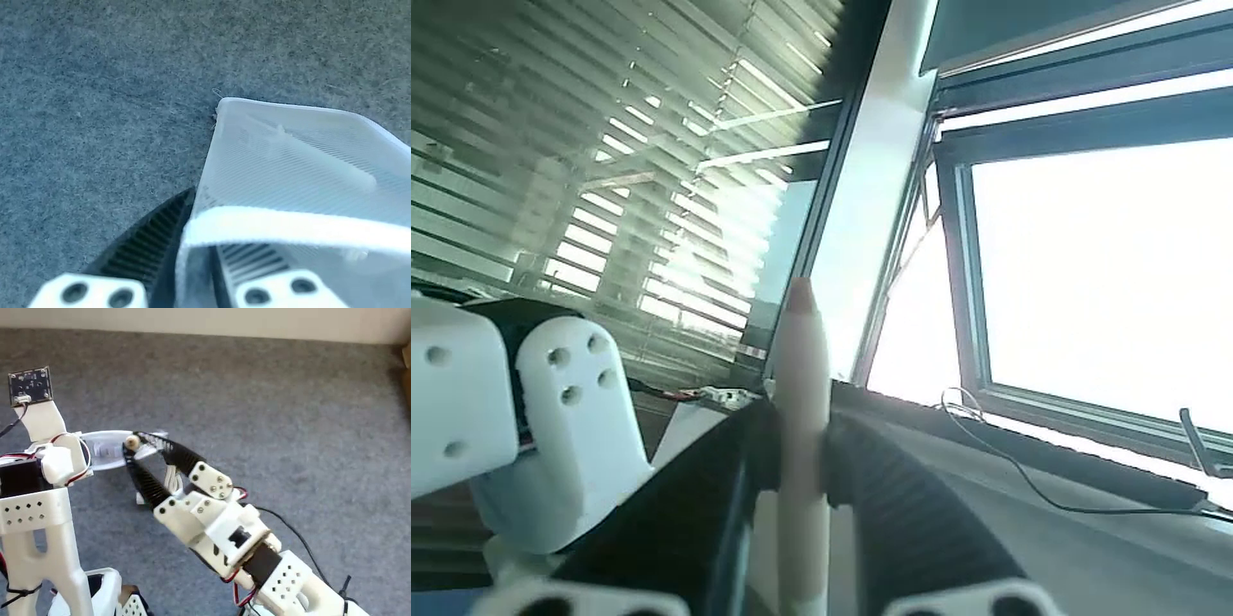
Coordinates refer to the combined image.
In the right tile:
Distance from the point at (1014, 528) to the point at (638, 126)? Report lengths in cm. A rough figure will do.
63 centimeters.

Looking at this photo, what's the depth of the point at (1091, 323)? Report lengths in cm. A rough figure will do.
94 centimeters.

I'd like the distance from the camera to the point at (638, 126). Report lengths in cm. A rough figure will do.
73 centimeters.

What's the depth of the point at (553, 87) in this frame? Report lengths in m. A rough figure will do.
0.66 meters.

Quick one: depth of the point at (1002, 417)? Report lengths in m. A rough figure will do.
1.00 meters.

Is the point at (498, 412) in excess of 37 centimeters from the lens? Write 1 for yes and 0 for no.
0

